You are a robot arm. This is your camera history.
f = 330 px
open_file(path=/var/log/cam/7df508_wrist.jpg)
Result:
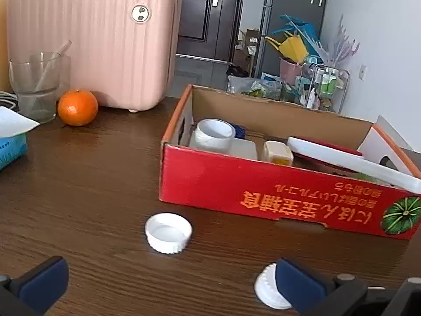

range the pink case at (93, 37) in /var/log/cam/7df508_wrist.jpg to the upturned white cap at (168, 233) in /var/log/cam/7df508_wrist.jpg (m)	0.366
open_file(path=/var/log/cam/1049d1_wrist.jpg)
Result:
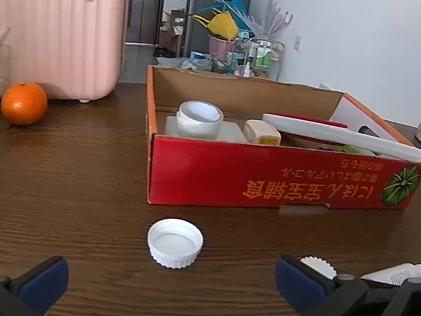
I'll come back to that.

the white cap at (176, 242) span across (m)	0.043
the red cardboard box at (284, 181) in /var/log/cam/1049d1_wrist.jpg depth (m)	0.297
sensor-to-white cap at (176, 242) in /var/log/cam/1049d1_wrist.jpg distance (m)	0.251
